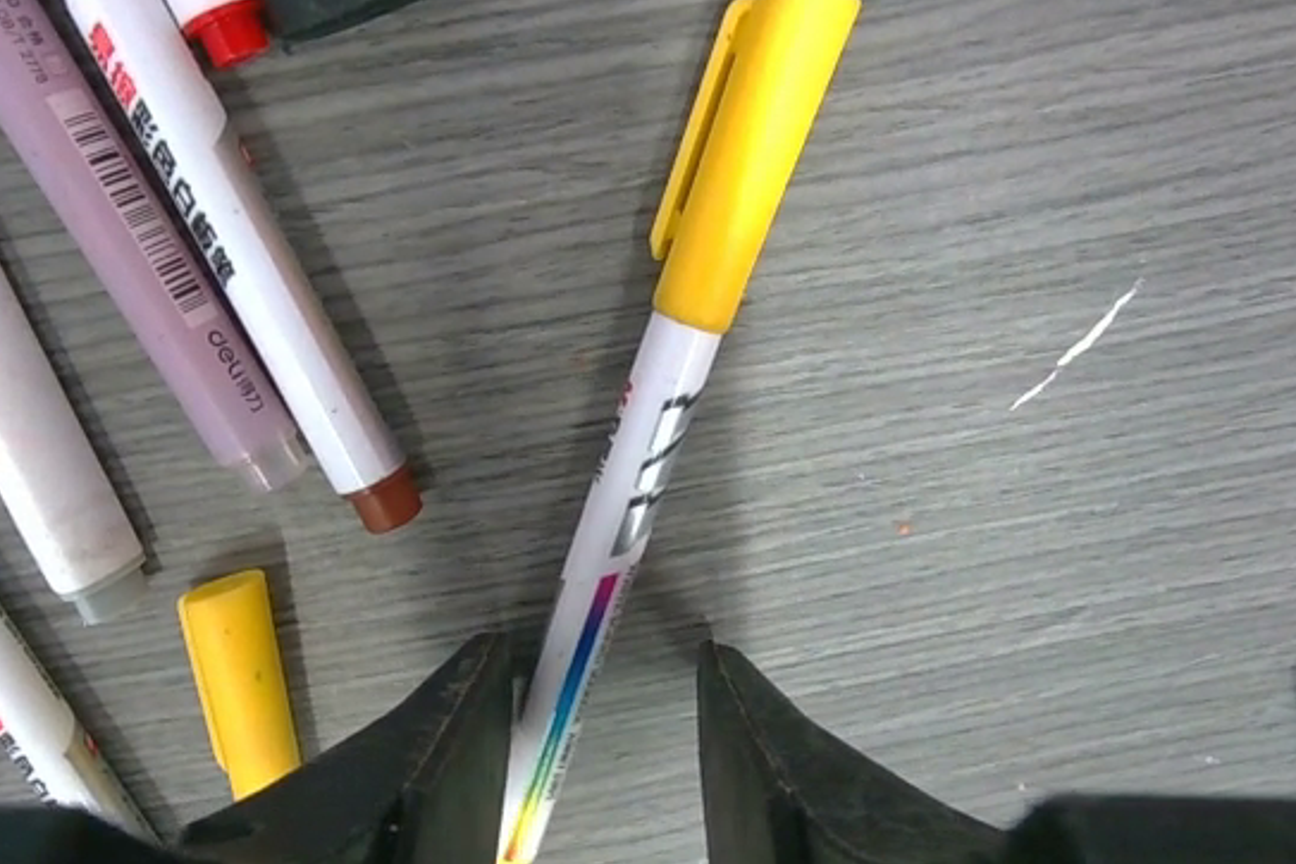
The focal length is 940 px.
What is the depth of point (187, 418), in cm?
13.2
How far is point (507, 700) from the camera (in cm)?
13.9
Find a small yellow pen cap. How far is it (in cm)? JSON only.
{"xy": [781, 44], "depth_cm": 10.8}
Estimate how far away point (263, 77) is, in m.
0.12
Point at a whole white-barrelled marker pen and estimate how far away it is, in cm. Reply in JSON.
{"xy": [118, 8], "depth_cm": 10.2}
